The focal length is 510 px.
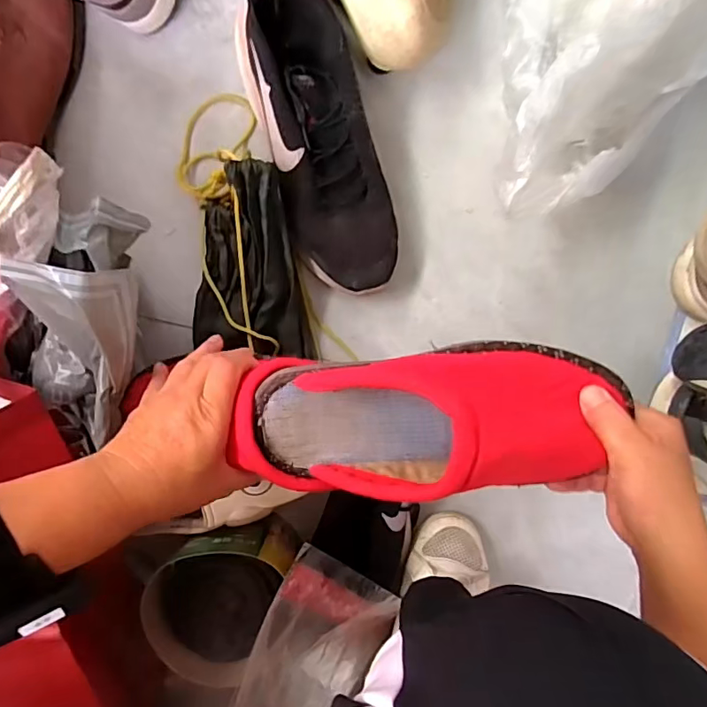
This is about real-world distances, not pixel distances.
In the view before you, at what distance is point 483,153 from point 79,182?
388 mm

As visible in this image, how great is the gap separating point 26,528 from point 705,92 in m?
0.663

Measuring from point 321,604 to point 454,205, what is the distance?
15.98 inches

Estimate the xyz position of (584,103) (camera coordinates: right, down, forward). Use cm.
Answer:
(17.6, -18.4, 42.6)

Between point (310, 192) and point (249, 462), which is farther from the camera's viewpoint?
point (310, 192)

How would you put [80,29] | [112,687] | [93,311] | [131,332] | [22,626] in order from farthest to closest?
[80,29]
[112,687]
[131,332]
[93,311]
[22,626]

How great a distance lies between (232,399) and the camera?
0.345 meters

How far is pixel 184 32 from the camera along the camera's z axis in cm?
52.6

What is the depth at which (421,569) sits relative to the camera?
493 mm

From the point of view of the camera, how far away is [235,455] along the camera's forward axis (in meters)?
0.342

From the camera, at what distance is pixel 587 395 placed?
33.0cm

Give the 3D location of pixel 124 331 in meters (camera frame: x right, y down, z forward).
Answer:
(-0.166, -0.013, 0.373)

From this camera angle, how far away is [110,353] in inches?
14.12

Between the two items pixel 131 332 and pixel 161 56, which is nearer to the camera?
pixel 131 332

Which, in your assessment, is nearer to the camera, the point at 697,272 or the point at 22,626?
the point at 22,626

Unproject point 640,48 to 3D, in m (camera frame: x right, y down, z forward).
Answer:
(0.214, -0.222, 0.425)

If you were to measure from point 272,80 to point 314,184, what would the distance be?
0.275 ft

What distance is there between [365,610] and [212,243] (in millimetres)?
383

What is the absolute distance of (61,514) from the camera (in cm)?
26.5

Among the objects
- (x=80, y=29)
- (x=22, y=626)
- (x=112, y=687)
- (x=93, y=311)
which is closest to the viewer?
(x=22, y=626)

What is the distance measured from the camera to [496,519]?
54.0cm

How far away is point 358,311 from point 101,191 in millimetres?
268

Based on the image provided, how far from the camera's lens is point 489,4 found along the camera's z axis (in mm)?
527
